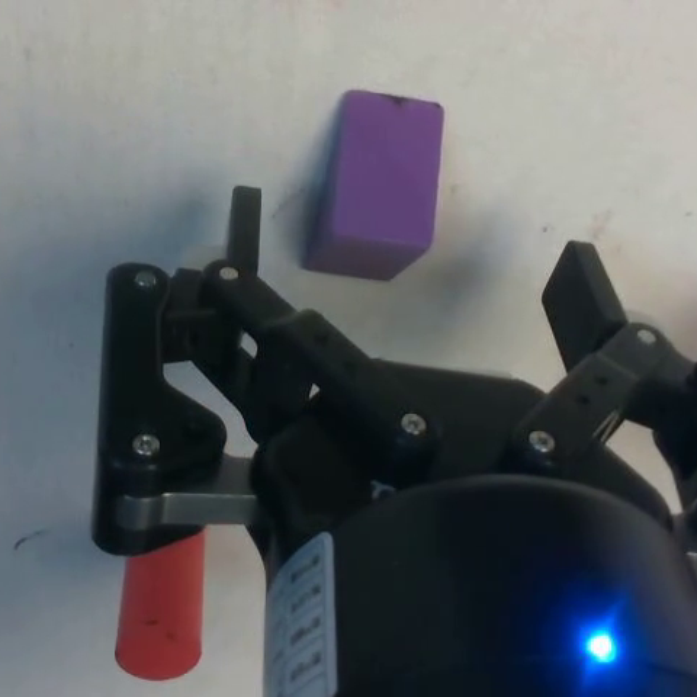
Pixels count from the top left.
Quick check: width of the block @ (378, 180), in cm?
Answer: 3.2 cm
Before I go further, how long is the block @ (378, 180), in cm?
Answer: 5.6 cm
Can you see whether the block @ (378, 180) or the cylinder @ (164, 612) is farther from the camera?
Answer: The cylinder
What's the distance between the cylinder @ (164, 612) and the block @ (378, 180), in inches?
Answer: 6.1 in
